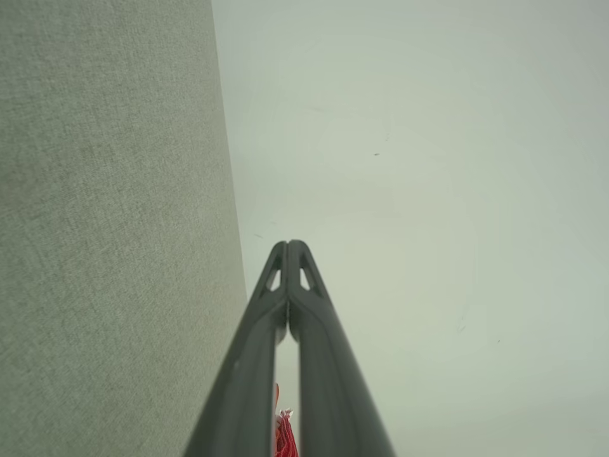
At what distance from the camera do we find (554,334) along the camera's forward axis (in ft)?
2.03

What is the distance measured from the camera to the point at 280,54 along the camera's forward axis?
482mm

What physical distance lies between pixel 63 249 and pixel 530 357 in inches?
31.88

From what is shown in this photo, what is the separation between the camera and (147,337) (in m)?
0.22

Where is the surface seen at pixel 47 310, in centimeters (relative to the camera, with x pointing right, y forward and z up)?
(-12.9, 14.0, -4.1)

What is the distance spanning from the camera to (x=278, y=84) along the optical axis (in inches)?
19.60

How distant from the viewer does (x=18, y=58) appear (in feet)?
0.42

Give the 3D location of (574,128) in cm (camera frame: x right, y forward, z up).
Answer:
(43.0, 50.1, 16.0)

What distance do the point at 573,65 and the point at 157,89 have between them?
592 millimetres

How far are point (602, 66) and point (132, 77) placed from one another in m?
0.65

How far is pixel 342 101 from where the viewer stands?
0.50m

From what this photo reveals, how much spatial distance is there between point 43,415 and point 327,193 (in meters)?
0.47

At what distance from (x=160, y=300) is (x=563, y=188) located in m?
0.64

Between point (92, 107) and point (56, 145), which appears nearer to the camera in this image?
point (56, 145)

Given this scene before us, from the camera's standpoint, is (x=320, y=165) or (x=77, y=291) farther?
(x=320, y=165)

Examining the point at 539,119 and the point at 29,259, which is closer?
the point at 29,259

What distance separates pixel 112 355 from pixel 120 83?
183mm

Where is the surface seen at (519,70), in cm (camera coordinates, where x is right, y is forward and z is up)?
(32.5, 47.8, 24.0)

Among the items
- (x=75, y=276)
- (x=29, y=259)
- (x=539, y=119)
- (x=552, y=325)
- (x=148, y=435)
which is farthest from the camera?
(x=552, y=325)

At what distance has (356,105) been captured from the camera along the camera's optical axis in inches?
19.80

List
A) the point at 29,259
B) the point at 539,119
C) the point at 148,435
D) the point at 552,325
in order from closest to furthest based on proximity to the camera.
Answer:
the point at 29,259 → the point at 148,435 → the point at 539,119 → the point at 552,325

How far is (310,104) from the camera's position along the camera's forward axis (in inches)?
19.86

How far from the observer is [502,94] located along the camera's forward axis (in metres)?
0.49
